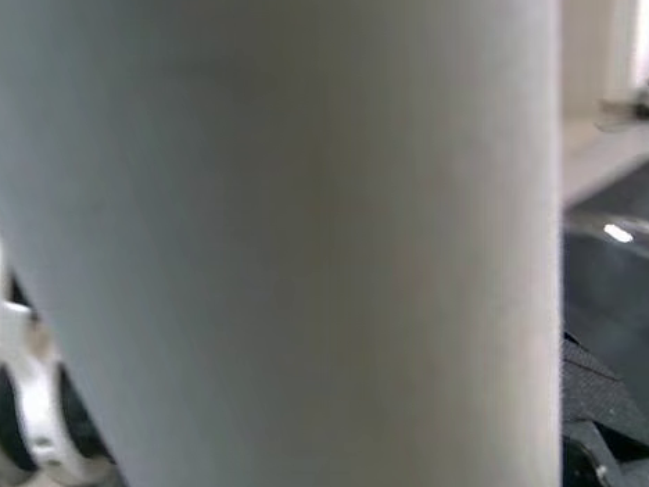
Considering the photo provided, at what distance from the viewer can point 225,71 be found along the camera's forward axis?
0.041 meters

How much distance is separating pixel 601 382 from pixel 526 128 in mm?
42

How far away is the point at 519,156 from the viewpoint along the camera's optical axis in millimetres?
51

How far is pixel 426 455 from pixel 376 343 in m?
0.015

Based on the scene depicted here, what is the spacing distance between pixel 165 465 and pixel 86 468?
0.592ft

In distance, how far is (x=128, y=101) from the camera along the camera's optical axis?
1.64 inches

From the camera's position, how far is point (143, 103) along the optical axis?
42 mm

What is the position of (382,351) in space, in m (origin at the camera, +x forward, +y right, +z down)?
(0.051, 0.005, 0.010)

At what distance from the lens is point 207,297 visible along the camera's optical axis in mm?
48

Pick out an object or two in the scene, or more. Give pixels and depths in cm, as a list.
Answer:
- tube (278, 229): 4.6 cm

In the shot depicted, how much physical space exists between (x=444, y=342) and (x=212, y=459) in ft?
0.085

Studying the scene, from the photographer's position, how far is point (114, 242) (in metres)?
0.047

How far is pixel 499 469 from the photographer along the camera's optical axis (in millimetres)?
62

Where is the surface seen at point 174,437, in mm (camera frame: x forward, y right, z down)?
(56, -15, 19)

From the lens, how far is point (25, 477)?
23.7 cm
